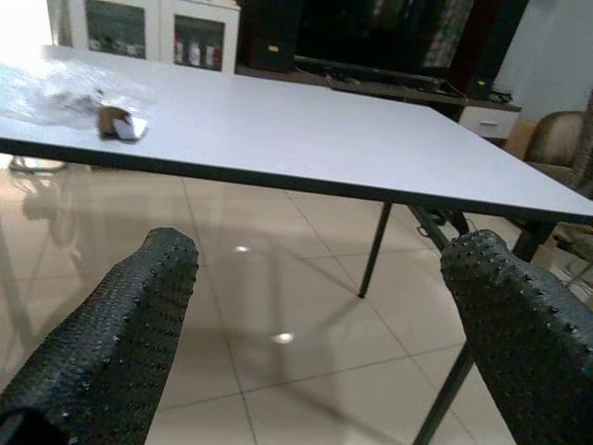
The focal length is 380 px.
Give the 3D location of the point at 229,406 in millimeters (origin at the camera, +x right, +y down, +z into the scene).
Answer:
(-154, 447, 884)

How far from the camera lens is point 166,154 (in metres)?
0.442

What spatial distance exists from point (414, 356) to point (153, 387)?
1.167 metres

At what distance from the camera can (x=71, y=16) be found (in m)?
1.439

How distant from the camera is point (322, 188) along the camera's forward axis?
46.9 cm

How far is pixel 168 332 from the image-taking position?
85mm

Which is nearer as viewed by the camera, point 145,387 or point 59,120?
point 145,387

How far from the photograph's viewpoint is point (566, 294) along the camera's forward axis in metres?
0.072

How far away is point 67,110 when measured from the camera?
473 mm

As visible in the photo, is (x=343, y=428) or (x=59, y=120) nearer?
(x=59, y=120)

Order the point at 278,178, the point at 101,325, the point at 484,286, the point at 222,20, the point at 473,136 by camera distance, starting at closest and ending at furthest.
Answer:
1. the point at 101,325
2. the point at 484,286
3. the point at 278,178
4. the point at 473,136
5. the point at 222,20

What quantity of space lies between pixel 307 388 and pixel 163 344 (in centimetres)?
96.9

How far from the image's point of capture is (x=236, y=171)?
0.449 meters

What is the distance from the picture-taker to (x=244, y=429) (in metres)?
0.845

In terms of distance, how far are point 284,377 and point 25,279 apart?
81.0cm

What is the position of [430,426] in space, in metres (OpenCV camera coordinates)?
(0.286, 0.446, 0.795)

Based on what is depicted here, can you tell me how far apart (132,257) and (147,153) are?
1.256ft

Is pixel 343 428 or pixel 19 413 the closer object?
pixel 19 413

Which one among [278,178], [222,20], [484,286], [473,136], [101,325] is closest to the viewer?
[101,325]

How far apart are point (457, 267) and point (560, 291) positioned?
0.099 feet

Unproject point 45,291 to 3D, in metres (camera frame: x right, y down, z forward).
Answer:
(-0.715, 0.218, 1.086)

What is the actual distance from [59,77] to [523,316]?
60.3 centimetres

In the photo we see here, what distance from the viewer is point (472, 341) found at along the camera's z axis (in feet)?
0.306
